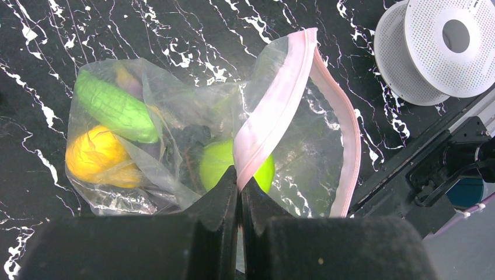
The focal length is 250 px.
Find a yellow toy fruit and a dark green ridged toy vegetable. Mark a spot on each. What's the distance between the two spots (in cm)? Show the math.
Yellow toy fruit: at (98, 161), depth ≈ 27.2 cm
Dark green ridged toy vegetable: at (117, 110), depth ≈ 27.1 cm
Gap across the image ≈ 6.0 cm
Depth gap = 27.2 - 27.1 = 0.1 cm
Total distance = √(gap across the image² + depth gap²) = √(6.0² + 0.1²) = 6.0 cm
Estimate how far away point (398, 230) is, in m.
0.03
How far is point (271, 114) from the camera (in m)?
0.12
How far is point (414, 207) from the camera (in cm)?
43.8
